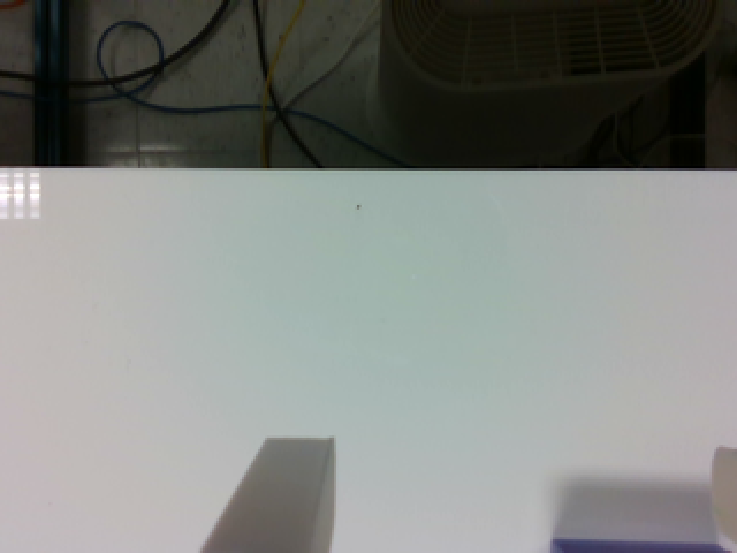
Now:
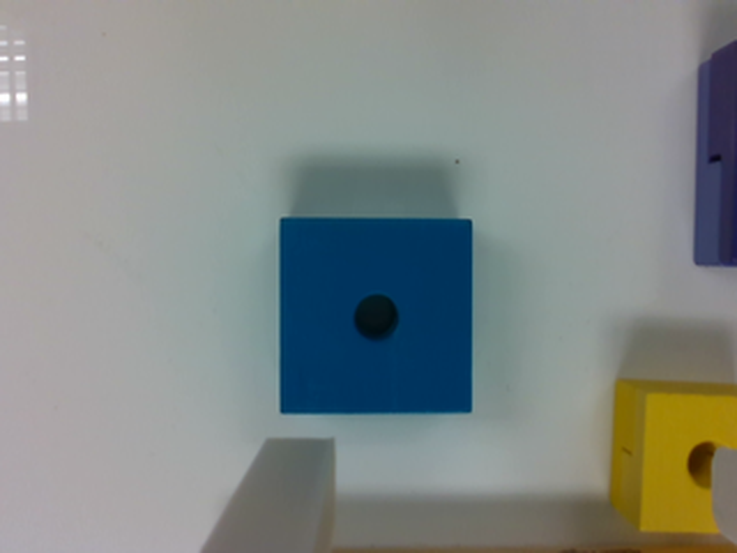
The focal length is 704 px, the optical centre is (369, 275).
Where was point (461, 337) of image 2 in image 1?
out of view
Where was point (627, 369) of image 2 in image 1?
out of view
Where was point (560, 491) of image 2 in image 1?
out of view
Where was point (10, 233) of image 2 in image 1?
out of view
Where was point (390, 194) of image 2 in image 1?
out of view
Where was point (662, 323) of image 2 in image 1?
out of view
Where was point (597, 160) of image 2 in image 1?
out of view
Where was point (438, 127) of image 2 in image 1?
out of view
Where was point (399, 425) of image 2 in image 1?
out of view
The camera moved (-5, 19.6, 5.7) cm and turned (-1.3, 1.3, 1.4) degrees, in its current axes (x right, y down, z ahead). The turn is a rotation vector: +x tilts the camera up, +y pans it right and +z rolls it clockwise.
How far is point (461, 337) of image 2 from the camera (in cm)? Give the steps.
Match in image 1: out of view, so can't triangulate
Depth by eye ≈ 24.1 cm
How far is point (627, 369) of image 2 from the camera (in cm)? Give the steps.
Match in image 1: out of view, so can't triangulate
Depth by eye ≈ 27.2 cm
